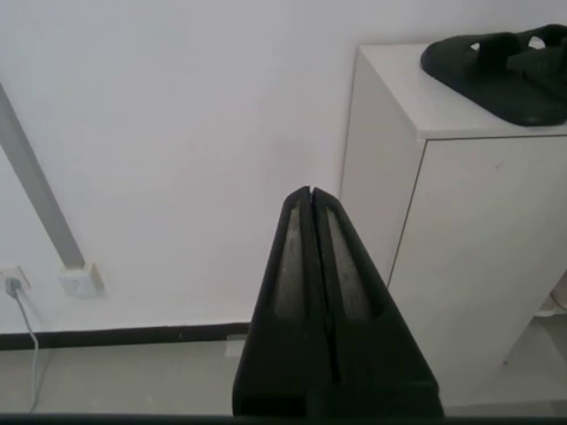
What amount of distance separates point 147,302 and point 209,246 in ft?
0.775

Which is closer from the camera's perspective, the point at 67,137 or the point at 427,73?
the point at 427,73

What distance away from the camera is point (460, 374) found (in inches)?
25.71

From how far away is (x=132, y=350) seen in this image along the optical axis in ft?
3.107

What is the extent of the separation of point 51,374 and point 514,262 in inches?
39.37

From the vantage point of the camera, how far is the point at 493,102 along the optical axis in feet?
1.186

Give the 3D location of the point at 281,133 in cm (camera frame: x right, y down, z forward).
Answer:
(-0.4, -12.6, 62.1)

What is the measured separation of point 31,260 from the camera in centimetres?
76.7

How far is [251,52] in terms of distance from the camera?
54.1 cm

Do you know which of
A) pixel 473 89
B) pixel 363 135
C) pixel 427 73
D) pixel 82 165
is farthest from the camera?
pixel 82 165

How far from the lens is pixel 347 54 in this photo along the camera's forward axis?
1.806 feet

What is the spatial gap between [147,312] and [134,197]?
337mm

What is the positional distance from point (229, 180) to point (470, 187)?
406 millimetres

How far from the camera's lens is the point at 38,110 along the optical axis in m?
0.569

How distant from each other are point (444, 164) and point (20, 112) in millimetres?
592

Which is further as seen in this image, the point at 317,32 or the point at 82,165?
the point at 82,165

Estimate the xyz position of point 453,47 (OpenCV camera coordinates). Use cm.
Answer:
(19.9, -19.4, 45.5)

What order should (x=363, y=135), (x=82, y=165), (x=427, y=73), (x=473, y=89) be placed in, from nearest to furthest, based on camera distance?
1. (x=473, y=89)
2. (x=427, y=73)
3. (x=363, y=135)
4. (x=82, y=165)

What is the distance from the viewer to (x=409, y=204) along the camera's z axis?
1.247 ft

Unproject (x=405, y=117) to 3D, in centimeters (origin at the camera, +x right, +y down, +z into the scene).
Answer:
(11.5, -9.0, 36.7)

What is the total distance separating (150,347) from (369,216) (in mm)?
709

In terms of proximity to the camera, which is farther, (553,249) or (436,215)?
(553,249)

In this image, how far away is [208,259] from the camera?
79.2cm
